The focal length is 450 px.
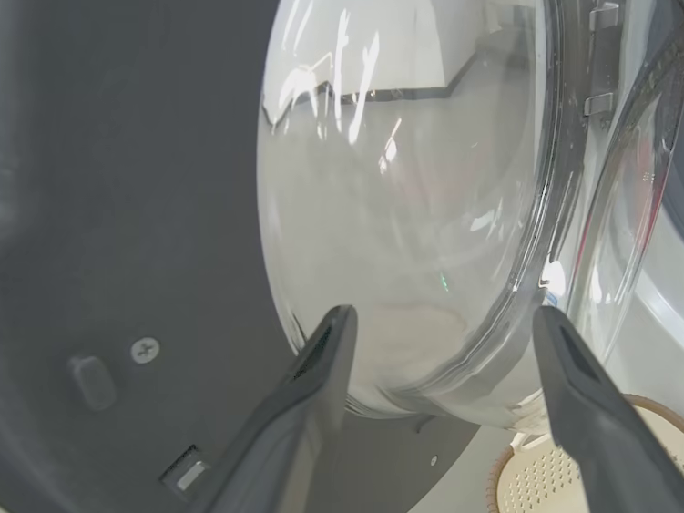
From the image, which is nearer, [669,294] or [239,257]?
[239,257]

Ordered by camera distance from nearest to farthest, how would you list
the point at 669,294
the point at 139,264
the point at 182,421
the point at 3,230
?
the point at 3,230
the point at 139,264
the point at 182,421
the point at 669,294

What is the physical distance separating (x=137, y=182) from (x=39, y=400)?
0.06 metres

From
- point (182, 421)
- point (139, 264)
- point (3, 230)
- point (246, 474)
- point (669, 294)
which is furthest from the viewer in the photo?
point (669, 294)

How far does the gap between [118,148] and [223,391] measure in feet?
0.28

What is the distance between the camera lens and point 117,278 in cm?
13.1

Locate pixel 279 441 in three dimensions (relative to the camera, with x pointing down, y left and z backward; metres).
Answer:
(0.028, 0.010, -0.070)

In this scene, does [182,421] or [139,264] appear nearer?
[139,264]

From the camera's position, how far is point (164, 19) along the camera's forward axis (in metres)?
0.12

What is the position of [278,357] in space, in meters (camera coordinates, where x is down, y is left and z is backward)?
(0.039, 0.024, -0.180)

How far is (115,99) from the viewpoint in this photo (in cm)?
12.0

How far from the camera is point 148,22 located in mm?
121

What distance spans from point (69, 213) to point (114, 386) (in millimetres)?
49

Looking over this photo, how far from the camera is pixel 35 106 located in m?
0.11

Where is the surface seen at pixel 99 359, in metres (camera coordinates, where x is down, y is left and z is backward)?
(0.028, 0.064, -0.132)

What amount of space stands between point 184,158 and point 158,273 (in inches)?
1.31

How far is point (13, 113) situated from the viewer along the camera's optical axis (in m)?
0.11

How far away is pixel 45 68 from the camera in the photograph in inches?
4.32

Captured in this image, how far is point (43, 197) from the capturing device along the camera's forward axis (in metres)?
0.12

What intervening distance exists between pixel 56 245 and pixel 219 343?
0.187 ft

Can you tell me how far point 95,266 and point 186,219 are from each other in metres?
0.03

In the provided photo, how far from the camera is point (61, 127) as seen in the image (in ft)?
0.37
